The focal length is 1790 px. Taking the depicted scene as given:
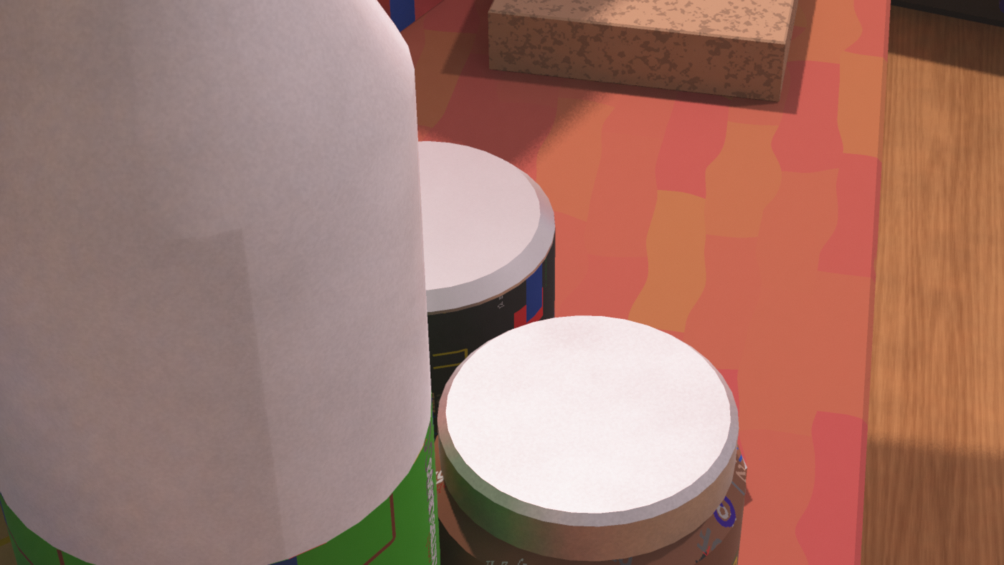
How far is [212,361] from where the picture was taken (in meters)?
0.293

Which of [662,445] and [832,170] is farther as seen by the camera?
[832,170]

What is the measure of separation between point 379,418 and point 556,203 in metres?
0.347

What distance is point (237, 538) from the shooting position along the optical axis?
32.0 centimetres

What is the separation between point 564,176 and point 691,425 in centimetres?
28.8

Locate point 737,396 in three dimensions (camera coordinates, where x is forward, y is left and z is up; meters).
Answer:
(0.584, -0.077, -0.037)

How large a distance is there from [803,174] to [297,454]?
15.75 inches

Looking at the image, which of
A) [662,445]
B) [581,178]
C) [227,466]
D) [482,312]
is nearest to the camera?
[227,466]

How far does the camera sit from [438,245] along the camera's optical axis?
47.0 cm

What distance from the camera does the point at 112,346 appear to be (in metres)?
0.289

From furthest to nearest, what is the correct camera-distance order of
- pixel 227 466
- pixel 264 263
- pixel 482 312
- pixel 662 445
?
pixel 482 312
pixel 662 445
pixel 227 466
pixel 264 263

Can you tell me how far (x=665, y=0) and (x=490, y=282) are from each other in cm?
29.3

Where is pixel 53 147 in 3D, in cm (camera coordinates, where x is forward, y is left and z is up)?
(27.3, 6.9, 2.1)

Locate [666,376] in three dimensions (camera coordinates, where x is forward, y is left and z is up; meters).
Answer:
(0.413, -0.038, -0.022)

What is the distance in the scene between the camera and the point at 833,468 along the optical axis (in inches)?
21.98

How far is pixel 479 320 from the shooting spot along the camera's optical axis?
0.463 metres

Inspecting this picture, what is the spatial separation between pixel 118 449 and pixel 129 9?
0.079m

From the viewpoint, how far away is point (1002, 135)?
2105 millimetres

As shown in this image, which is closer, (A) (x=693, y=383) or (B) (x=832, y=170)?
(A) (x=693, y=383)

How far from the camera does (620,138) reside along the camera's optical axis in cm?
69.7

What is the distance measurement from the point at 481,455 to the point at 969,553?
130.2cm

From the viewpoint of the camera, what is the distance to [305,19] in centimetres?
28.3

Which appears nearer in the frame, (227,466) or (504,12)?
(227,466)
